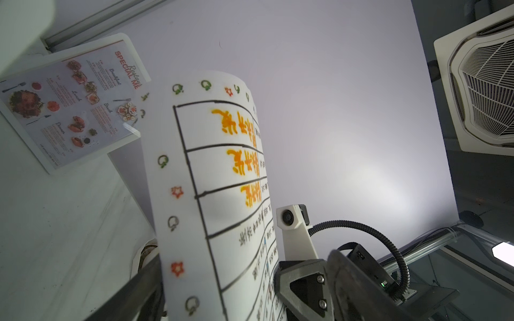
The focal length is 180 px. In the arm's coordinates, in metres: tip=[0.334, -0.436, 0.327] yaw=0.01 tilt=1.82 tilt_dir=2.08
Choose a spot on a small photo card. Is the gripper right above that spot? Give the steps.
Small photo card: at (72, 102)
Where the gripper would land: (249, 262)
Offset right in the picture ≈ -0.286 m
Offset up in the picture ≈ 0.205 m
Picture right, in the arm's axes = (cos(yaw), sin(yaw)) = (cos(0.01), sin(0.01)) = (1.000, 0.010)
Picture up, in the arm's axes = (-sin(yaw), cos(yaw)) = (-0.010, 1.000)
Move = offset right * picture right + offset up * picture up = -0.286 * (1.000, 0.010) + 0.205 * (-0.010, 1.000) = (-0.288, 0.202) m
Goal = tip + move = (0.334, -0.436) + (-0.288, 0.202) = (0.046, -0.234) m
Distance to move = sqrt((-0.288)^2 + 0.202^2) = 0.352 m
Lined up (within 0.02 m)? 0.352 >= 0.02, so no
